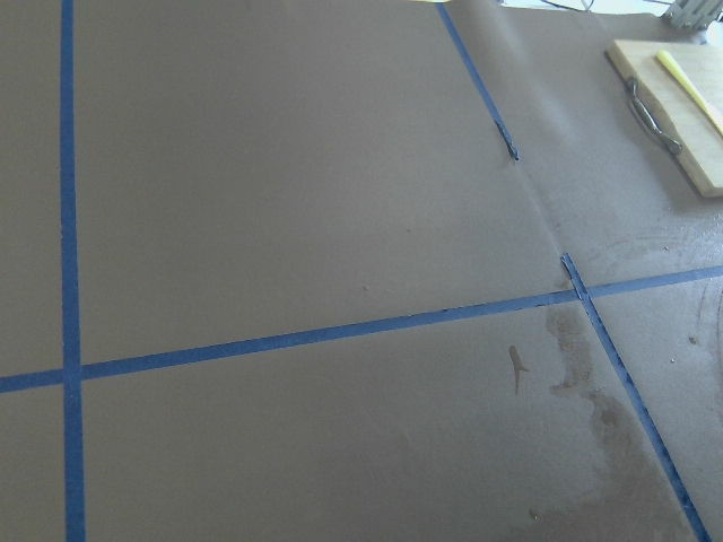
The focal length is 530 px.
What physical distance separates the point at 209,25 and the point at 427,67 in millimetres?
227

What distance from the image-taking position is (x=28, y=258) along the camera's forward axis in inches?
14.13

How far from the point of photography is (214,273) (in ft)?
1.269

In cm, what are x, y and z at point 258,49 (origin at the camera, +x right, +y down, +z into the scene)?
(-10.2, -22.1, 51.6)

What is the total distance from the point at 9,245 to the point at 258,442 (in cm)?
21.8

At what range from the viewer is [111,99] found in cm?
44.2

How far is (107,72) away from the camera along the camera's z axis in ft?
1.493

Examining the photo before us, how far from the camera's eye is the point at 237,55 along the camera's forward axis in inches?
19.86

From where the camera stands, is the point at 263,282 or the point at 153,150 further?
the point at 153,150

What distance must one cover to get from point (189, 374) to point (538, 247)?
0.316 meters

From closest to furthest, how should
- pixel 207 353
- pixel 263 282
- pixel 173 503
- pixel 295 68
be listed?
pixel 173 503, pixel 207 353, pixel 263 282, pixel 295 68

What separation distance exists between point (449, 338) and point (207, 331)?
7.10 inches

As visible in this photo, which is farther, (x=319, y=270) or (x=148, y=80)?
(x=148, y=80)

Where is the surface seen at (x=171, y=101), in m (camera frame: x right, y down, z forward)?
(-0.166, -0.151, 0.457)

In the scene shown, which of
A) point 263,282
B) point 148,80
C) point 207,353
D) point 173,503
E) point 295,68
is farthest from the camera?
point 295,68

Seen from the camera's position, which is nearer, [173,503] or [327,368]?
[173,503]

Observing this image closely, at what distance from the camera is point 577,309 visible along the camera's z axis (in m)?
0.452

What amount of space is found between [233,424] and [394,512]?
118 mm

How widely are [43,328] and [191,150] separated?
0.180m

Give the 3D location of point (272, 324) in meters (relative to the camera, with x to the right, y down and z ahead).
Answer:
(-0.064, 0.037, 0.378)

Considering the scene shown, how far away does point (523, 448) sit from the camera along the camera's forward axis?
0.377 m

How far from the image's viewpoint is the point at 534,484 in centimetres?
36.6

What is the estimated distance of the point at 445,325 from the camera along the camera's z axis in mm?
412
